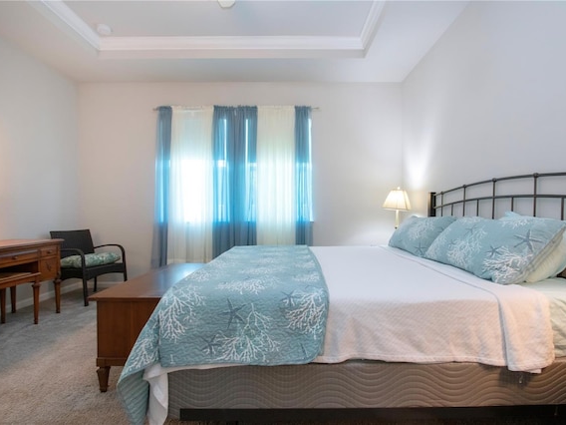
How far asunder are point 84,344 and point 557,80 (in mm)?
3519

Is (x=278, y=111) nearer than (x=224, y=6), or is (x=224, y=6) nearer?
(x=224, y=6)

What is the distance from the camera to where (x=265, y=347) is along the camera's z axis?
1.13 metres

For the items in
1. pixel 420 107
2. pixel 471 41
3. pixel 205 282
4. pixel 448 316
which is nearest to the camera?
pixel 448 316

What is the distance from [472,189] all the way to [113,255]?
371cm

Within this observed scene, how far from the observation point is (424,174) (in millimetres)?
3096

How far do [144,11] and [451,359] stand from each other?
3527mm

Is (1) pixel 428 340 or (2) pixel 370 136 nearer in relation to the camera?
(1) pixel 428 340

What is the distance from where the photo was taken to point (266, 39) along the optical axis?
312 cm

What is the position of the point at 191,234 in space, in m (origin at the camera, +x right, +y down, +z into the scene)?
(-1.18, 0.29, 3.73)

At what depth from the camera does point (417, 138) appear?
3.28 metres

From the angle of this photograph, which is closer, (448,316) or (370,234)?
(448,316)

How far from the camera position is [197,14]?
2.74 meters

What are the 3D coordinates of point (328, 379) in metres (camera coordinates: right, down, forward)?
(0.19, 0.68, 1.17)

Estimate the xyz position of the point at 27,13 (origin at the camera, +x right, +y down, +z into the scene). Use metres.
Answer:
(-2.18, -1.70, 2.50)

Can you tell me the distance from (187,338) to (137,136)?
344cm

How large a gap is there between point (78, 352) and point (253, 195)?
2.30 metres

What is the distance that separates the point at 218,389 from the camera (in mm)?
1183

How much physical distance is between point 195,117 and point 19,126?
1779 millimetres

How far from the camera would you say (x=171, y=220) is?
12.3 feet

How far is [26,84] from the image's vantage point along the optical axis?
10.2ft

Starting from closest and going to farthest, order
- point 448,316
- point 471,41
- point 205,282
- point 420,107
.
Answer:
point 448,316
point 205,282
point 471,41
point 420,107

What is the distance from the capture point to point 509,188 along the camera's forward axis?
1885 mm
